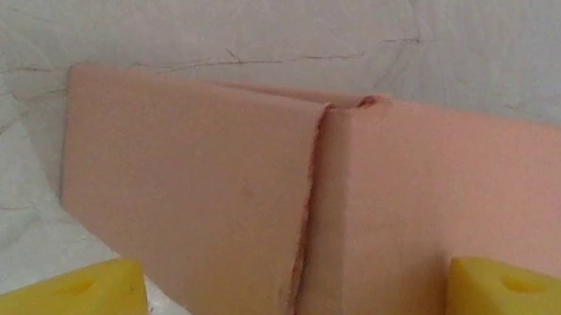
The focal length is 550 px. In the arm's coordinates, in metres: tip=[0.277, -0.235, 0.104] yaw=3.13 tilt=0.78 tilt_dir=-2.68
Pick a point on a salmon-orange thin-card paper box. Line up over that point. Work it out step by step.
Salmon-orange thin-card paper box: at (304, 218)
Where the gripper would land: (293, 287)
Offset right in the image: about -0.008 m (as if seen from straight overhead; perspective puts the point's pixel right of the landing spot)
Offset up in the image: about 0.018 m
Image right, in the arm's axes = (cos(yaw), sin(yaw)) = (cos(3.13), sin(3.13)) = (-1.000, 0.012)
Image up, in the arm's axes = (-sin(yaw), cos(yaw)) = (-0.012, -1.000)
Move = offset right * image right + offset up * image up = -0.008 * (-1.000, 0.012) + 0.018 * (-0.012, -1.000) = (0.008, -0.018) m
Goal = tip + move = (0.277, -0.235) + (0.008, -0.018) = (0.285, -0.253) m
Distance to move = sqrt(0.008^2 + (-0.018)^2) = 0.01970 m
Lined up to begin with (within 0.02 m)? 0.01970 < 0.02, so yes
